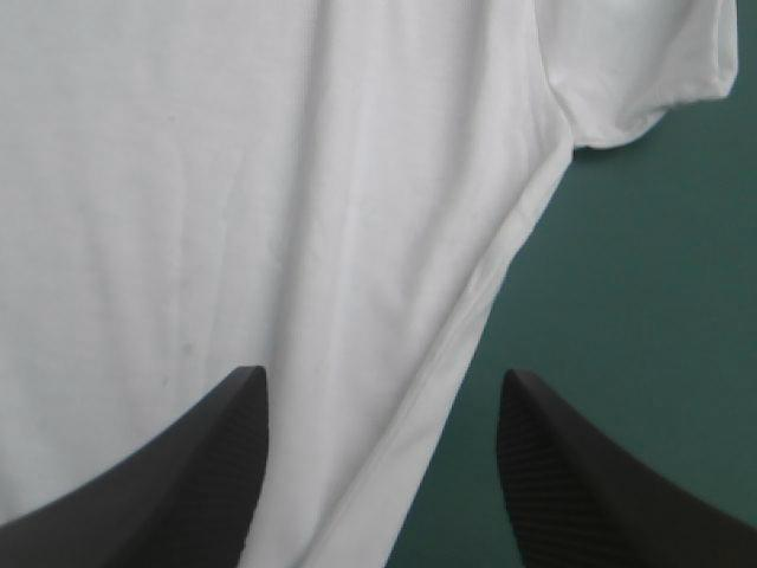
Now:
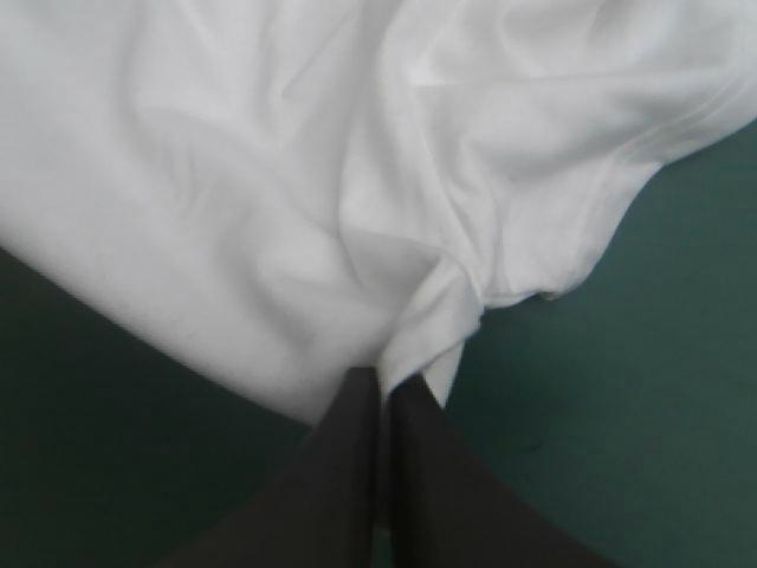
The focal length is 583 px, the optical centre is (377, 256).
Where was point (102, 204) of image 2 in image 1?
out of view
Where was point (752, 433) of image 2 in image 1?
out of view
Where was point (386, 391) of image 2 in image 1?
on the gripper
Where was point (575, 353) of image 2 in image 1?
out of view
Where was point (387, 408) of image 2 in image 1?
on the gripper
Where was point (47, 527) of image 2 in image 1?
out of view
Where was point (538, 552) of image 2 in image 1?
on the gripper
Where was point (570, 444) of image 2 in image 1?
out of view
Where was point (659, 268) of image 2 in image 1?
out of view
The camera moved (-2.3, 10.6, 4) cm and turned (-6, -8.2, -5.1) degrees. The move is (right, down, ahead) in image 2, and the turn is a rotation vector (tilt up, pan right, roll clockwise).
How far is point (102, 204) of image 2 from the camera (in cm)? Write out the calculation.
In image 1: out of view, so can't triangulate
Depth by eye ≈ 18.3 cm
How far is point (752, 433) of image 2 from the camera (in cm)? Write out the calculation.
In image 1: out of view, so can't triangulate
Depth by eye ≈ 18.7 cm
